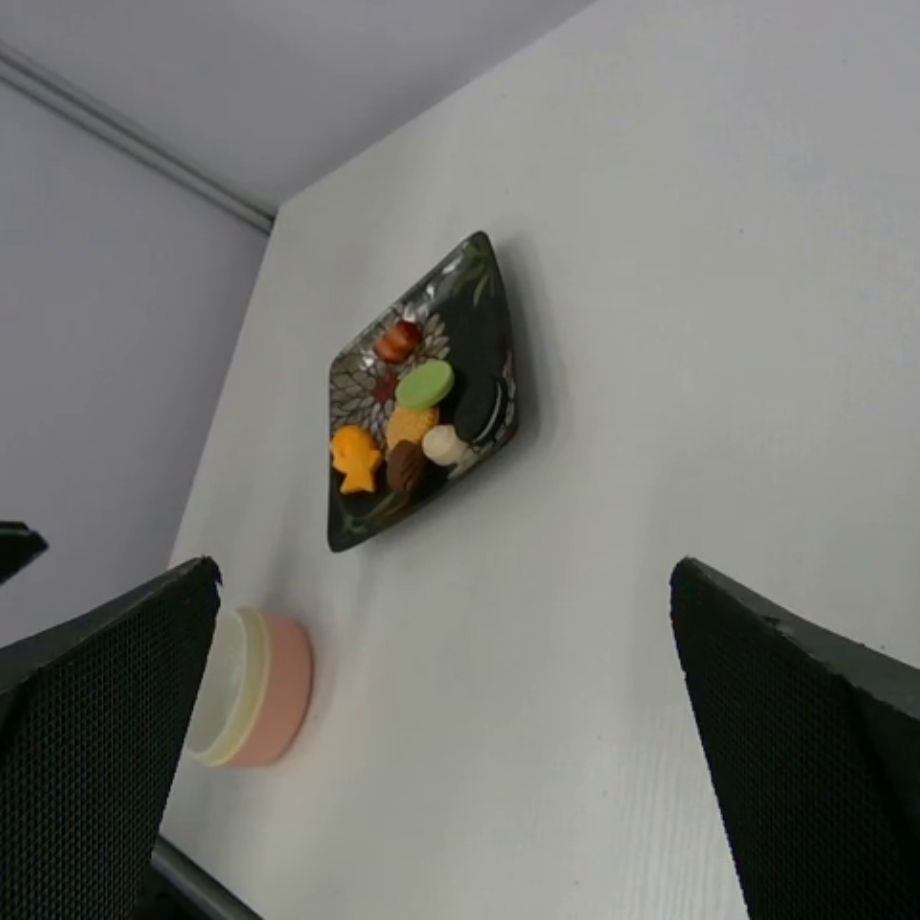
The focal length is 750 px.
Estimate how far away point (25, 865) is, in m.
0.082
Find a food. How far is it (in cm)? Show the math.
Location: (353, 449)
Opposite edges: (354, 425), (359, 490)
Size in pixels = sqrt((359 - 354)**2 + (490 - 425)**2) = 65 px
True size ~ 5.1 cm
Distance from the camera = focal length * true size / size in pixels = 750 * 5.1 / 65 = 58.8 cm
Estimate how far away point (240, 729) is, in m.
0.512
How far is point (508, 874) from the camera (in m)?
0.371
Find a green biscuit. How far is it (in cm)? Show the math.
Location: (430, 382)
Opposite edges: (399, 404), (452, 369)
Size in pixels = sqrt((452 - 399)**2 + (404 - 369)**2) = 64 px
True size ~ 4.5 cm
Distance from the camera = focal length * true size / size in pixels = 750 * 4.5 / 64 = 52.7 cm
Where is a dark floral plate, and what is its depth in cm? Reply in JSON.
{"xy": [455, 305], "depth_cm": 55.6}
